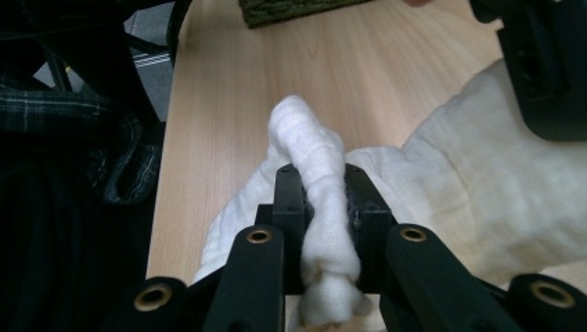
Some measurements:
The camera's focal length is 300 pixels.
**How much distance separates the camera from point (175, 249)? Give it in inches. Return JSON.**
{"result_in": 7.1}

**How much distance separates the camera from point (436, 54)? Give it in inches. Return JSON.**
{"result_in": 9.1}

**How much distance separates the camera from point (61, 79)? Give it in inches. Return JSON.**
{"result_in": 46.9}

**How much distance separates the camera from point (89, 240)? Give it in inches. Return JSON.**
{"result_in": 9.7}

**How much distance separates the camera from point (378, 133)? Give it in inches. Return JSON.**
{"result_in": 7.9}

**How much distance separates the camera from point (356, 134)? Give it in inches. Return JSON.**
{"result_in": 8.0}

